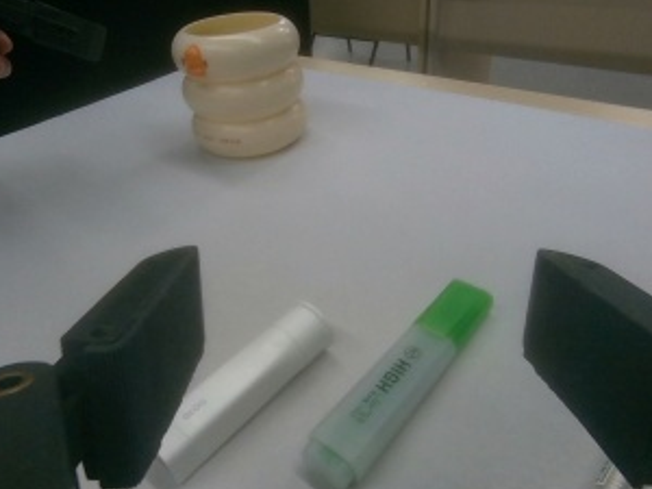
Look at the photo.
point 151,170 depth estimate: 15.6 inches.
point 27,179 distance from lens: 15.7 inches.
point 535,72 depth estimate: 72.0 inches.
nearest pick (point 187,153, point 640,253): Point 640,253.
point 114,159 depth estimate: 16.5 inches.
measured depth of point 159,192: 14.4 inches.
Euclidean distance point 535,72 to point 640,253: 71.3 inches.
